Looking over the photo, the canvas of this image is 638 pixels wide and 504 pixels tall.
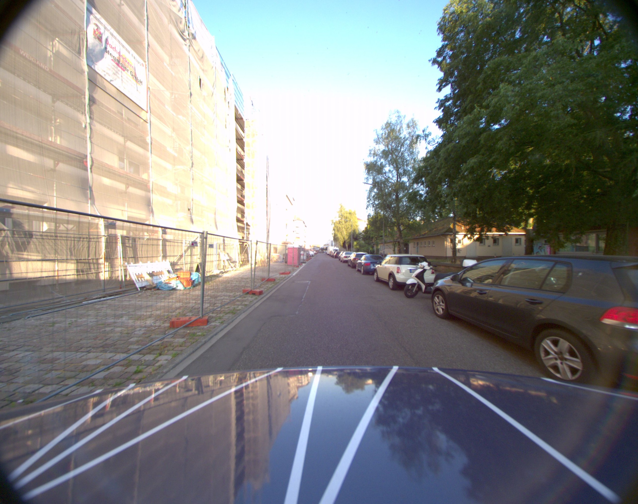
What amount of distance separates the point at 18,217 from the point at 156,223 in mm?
6877

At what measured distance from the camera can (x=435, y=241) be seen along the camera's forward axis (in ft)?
96.3

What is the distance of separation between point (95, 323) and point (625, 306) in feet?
28.1

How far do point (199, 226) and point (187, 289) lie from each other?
8.75 meters

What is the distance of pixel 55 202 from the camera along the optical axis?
243 inches

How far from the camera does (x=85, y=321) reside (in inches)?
205

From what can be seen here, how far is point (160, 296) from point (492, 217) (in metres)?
14.3

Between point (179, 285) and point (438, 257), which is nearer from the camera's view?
point (179, 285)

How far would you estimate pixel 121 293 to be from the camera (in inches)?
309

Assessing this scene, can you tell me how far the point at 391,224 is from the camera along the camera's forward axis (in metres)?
28.0

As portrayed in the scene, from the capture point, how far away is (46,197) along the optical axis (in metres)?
7.24

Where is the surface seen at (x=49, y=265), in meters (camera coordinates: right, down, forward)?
(-8.81, 0.35, 7.28)

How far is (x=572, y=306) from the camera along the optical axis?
2384 millimetres

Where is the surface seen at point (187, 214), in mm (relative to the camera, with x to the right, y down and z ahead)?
(-7248, -2199, 12225)

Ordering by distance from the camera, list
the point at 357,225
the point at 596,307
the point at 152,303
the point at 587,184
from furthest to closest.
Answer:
the point at 357,225 → the point at 587,184 → the point at 152,303 → the point at 596,307

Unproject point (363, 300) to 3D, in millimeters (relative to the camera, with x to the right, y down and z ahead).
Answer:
(1460, 1537, 7568)

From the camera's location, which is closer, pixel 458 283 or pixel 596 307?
pixel 596 307

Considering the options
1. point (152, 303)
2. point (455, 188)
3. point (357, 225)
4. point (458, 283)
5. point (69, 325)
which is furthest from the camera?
point (357, 225)

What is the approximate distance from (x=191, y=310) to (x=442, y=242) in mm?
28569

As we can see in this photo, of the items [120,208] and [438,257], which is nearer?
[120,208]

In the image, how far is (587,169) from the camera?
8.34m

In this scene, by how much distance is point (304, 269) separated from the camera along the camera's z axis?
2089 cm

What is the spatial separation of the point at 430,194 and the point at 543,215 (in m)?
4.34
